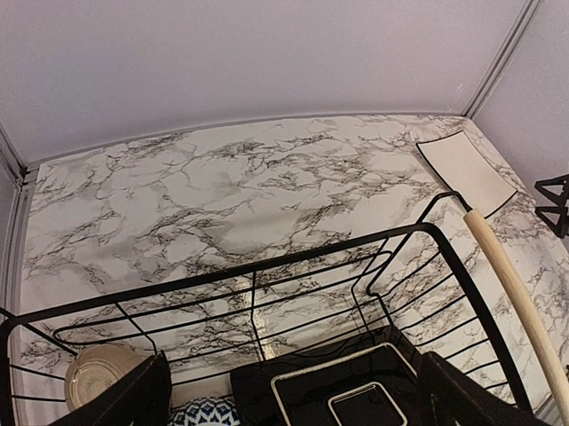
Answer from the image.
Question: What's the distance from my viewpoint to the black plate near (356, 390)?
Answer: 24.8 centimeters

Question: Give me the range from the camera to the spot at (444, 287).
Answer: 42.5 centimeters

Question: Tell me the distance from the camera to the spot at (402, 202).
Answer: 51.1 centimeters

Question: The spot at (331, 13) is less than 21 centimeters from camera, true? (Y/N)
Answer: N

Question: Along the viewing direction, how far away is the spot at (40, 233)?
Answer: 35.5 centimeters

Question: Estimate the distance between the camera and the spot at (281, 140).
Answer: 54.7 centimeters

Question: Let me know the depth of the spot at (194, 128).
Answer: 54.9 centimeters

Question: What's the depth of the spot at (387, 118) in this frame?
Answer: 66.1 centimeters

